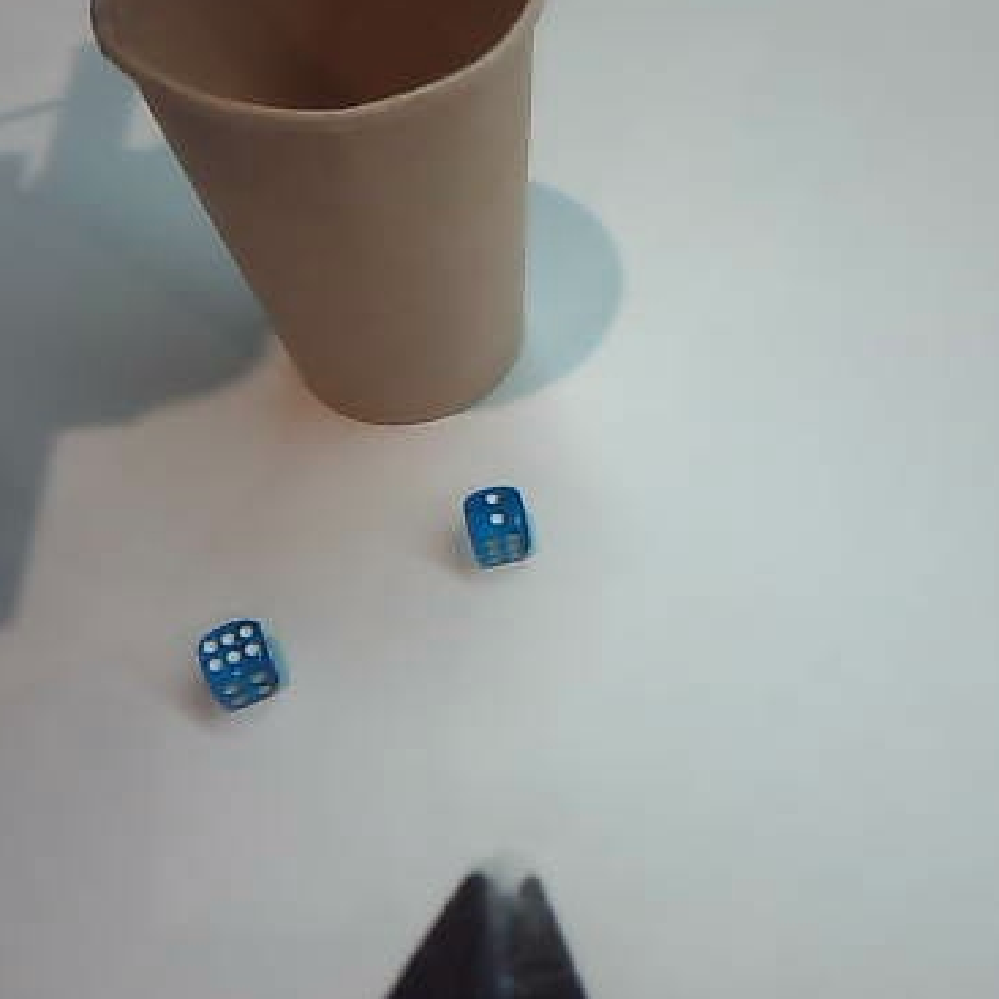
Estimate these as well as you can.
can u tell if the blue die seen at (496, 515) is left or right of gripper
Confirmed: left.

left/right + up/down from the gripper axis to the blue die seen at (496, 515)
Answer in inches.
Move the gripper 0.7 inches left and 2.5 inches down.

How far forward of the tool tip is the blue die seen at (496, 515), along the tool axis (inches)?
That'd be 5.2 inches.

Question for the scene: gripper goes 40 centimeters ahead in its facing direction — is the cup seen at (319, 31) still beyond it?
No

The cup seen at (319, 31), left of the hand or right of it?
Going by the photo, left.

